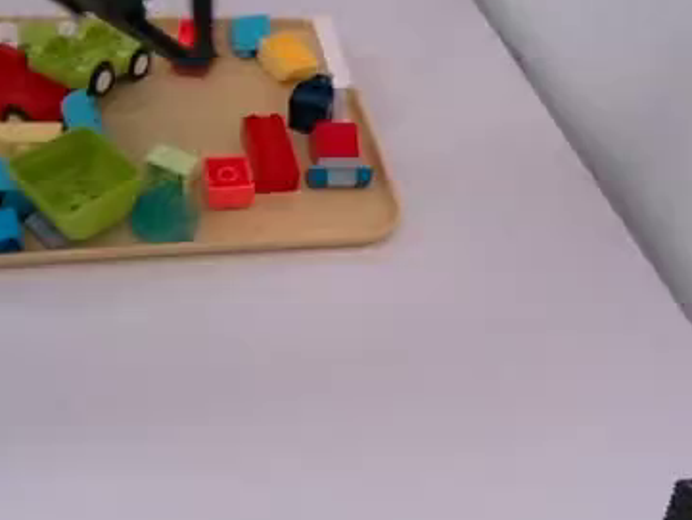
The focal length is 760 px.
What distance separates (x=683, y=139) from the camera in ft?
1.867

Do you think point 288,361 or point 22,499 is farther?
point 288,361

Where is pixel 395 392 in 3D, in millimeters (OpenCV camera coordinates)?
(30, 80, 461)

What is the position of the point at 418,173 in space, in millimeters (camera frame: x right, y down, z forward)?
(56, -68, 596)

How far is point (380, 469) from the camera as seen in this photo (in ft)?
1.398

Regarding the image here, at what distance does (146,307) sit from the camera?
0.467 m

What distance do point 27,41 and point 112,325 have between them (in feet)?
0.833

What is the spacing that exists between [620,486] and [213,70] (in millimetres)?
439

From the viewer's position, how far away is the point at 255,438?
1.390 feet

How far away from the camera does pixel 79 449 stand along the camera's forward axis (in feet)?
1.312

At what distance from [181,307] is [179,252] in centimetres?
4.1

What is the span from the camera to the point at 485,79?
0.700 metres

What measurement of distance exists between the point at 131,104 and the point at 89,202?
15.1 cm

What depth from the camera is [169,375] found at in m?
0.440

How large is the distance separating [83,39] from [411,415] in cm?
37.9

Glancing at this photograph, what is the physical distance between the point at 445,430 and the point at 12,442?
0.803 feet

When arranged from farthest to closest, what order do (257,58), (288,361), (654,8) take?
(257,58) → (654,8) → (288,361)

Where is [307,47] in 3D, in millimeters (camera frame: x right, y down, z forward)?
(-35, -191, 671)

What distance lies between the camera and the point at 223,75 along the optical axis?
0.626 meters

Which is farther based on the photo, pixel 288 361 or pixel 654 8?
pixel 654 8

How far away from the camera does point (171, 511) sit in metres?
0.388

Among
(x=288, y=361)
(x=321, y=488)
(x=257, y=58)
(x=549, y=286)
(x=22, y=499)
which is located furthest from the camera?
(x=257, y=58)

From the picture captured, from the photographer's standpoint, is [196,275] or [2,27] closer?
[196,275]
